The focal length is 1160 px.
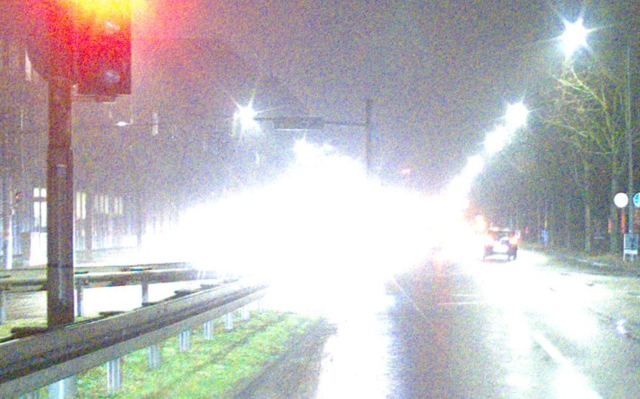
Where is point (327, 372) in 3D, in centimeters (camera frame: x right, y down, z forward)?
(9, 180, 1271)

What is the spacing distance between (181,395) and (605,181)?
44.7 m

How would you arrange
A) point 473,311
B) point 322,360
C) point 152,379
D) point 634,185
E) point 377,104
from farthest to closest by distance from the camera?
point 634,185
point 377,104
point 473,311
point 322,360
point 152,379

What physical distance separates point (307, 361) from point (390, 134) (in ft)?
93.9

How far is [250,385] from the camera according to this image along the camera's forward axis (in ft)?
35.5

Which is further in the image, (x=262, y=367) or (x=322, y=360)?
(x=322, y=360)

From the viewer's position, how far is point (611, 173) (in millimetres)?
51843

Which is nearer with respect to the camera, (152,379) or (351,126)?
(152,379)

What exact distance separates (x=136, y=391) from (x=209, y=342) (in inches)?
144

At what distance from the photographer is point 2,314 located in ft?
52.8

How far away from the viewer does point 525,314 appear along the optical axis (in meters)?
20.2

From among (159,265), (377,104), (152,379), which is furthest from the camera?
(377,104)

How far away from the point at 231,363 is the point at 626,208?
140ft

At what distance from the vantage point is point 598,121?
170 ft

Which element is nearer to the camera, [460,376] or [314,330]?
[460,376]

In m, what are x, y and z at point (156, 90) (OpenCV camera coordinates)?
(-1.21, -0.78, 8.96)

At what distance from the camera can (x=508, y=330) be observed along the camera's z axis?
17622 mm

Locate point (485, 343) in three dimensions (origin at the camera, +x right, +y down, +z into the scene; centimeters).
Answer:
(226, 189, 1572)

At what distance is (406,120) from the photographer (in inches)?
1657

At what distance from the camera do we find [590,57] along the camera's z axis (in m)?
55.5

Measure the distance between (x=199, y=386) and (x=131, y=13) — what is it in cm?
306

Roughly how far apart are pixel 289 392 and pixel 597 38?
48.9 metres

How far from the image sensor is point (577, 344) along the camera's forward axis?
49.7ft
